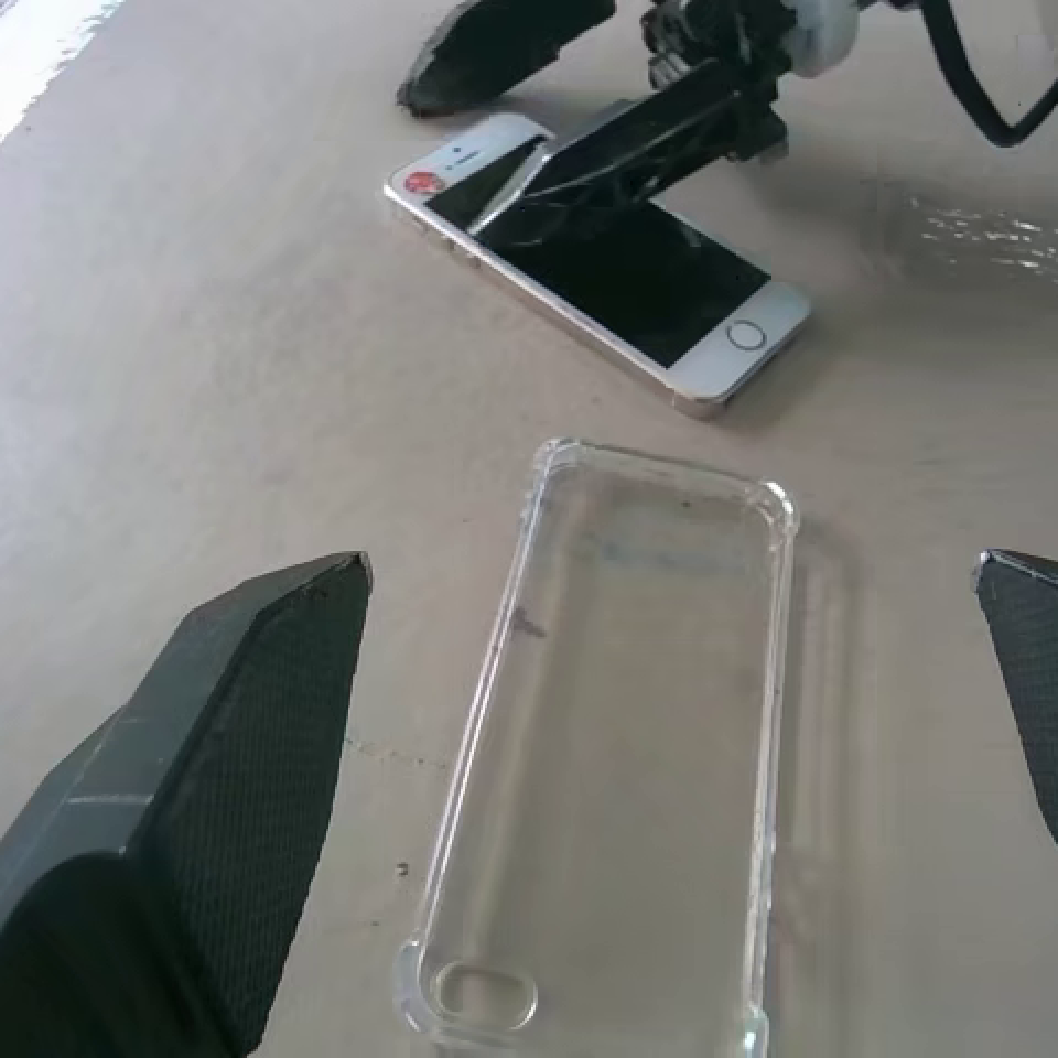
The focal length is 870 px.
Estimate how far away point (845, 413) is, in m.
0.231
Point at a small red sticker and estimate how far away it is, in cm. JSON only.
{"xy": [422, 181], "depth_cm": 26.4}
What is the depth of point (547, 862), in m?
0.160
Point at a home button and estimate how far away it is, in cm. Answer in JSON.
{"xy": [743, 331], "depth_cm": 23.8}
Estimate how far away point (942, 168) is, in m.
0.301
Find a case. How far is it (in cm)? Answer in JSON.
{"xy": [598, 898], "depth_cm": 15.7}
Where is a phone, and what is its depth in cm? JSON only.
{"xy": [651, 292], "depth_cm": 24.1}
